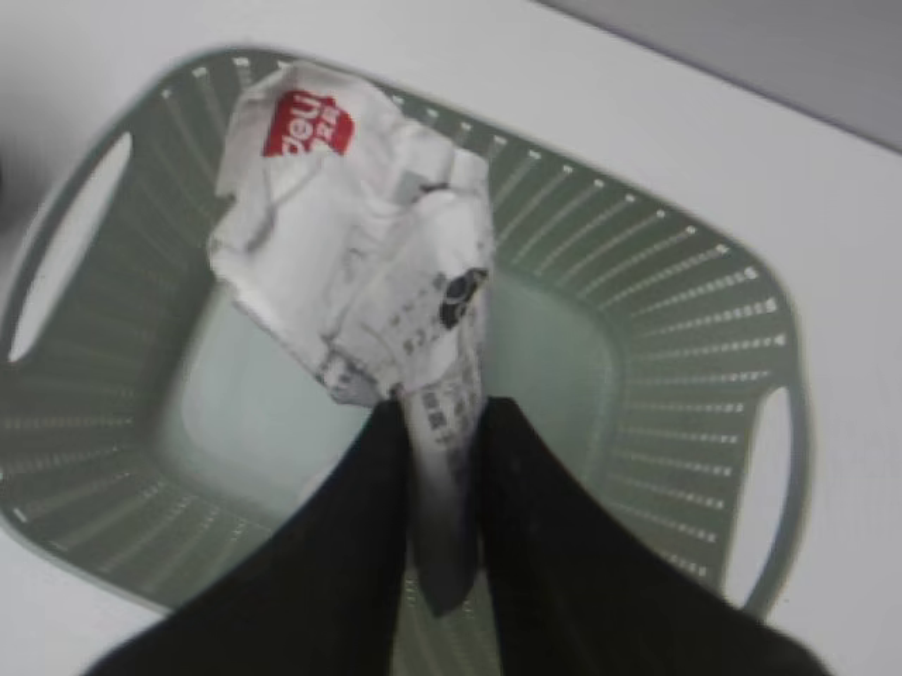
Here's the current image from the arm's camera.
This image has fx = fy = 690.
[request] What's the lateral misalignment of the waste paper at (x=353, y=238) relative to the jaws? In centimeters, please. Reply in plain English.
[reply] The TCP must translate sideways to align with the waste paper at (x=353, y=238), by 1.4 cm to the left.
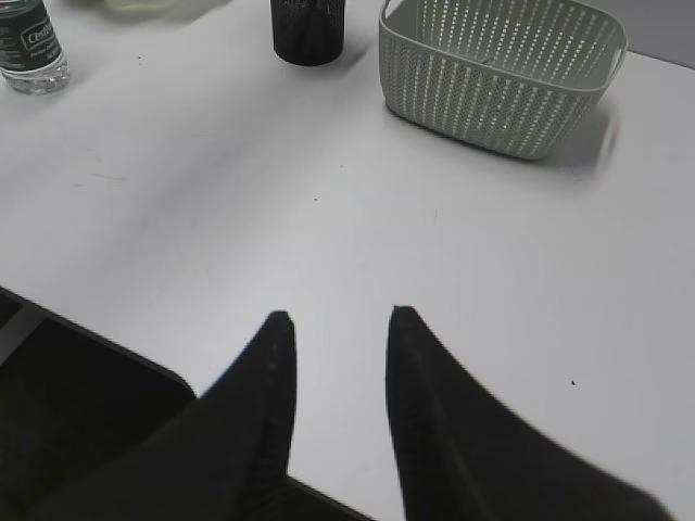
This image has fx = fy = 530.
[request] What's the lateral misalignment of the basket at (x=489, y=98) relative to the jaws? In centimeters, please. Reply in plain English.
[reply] The TCP must translate sideways to align with the basket at (x=489, y=98), by 12.6 cm to the right.
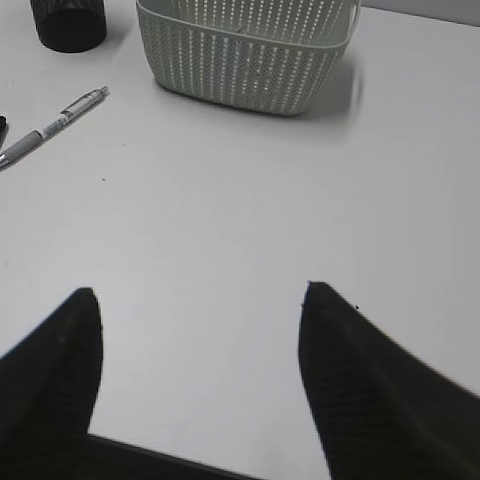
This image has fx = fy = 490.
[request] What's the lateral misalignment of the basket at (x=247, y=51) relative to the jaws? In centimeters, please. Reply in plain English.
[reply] The TCP must translate sideways to align with the basket at (x=247, y=51), by 4.5 cm to the right.
